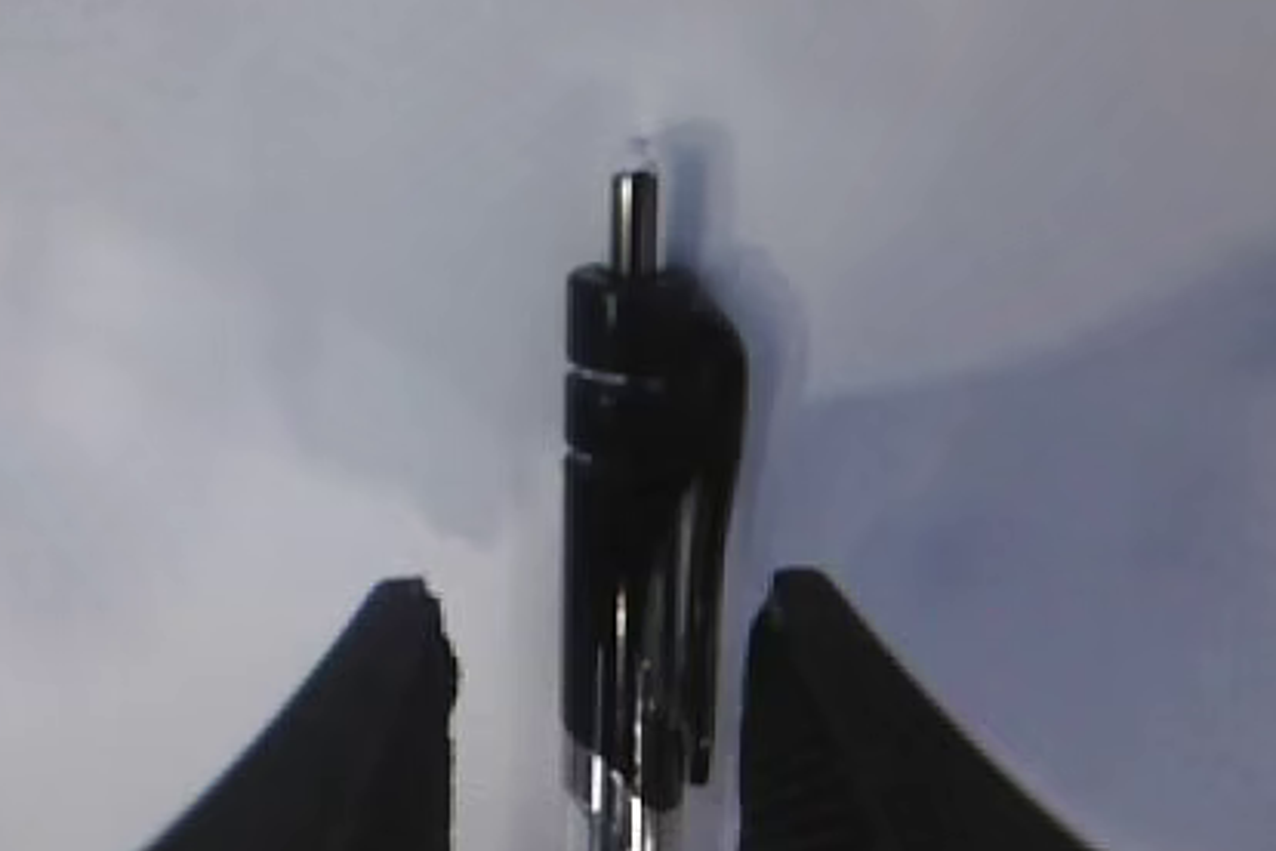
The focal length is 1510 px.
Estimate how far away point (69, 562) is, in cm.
15.4
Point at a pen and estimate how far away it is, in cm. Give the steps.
Pixel: (658, 383)
Edge pixels: (564, 632), (715, 635)
Size in pixels = sqrt((715 - 564)^2 + (635 - 632)^2) = 151 px
Actual size: about 1.4 cm
Depth = focal length * actual size / size in pixels = 1510 * 1.4 / 151 = 14.0 cm
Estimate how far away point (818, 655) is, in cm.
10.1
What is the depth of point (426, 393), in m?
0.142
